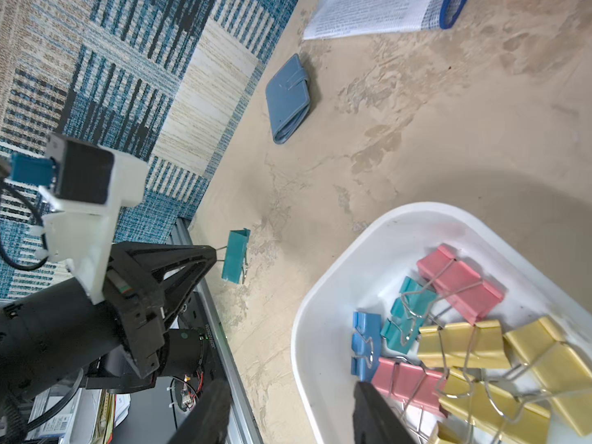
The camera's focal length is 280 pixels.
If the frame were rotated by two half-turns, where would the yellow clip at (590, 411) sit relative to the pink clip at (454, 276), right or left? right
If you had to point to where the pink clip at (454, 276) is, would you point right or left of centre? right
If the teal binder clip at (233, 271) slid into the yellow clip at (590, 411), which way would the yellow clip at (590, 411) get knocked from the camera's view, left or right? right
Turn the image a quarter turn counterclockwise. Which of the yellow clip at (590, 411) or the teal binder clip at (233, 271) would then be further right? the yellow clip
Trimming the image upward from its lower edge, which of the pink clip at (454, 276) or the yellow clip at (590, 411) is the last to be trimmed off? the pink clip
